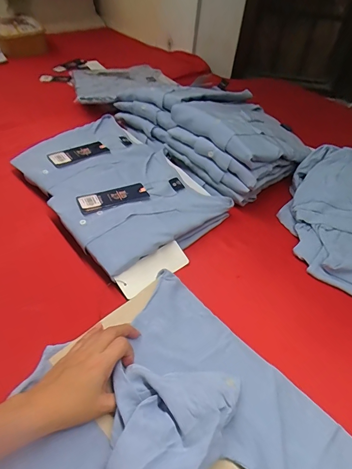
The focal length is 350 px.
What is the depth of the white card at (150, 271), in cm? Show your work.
Edge pixels: (119, 288), (183, 250)
Actual span ≈ 11.5 cm
Span in the image = √((183 − 119)² + (288 − 250)²) = 74 px
Distance = focal length × actual span ÷ span in the image = 350 × 11.5 ÷ 74 = 54.4 cm
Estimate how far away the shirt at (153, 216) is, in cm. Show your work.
Edge pixels: (102, 268), (229, 199)
Actual span ≈ 26.0 cm
Span in the image = √((229 − 102)² + (268 − 199)²) = 145 px
Distance = focal length × actual span ÷ span in the image = 350 × 26.0 ÷ 145 = 62.8 cm
